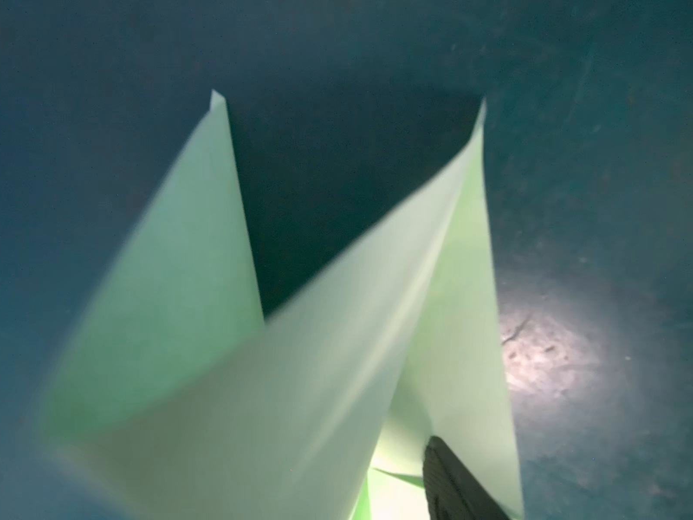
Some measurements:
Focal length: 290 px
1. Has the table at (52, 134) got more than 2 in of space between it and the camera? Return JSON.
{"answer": true}
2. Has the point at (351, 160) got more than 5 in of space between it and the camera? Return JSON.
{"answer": false}
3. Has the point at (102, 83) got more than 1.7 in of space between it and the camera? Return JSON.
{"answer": true}
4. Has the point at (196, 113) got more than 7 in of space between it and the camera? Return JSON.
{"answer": false}
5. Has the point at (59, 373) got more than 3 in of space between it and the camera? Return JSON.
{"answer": true}
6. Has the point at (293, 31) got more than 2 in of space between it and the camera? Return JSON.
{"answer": true}
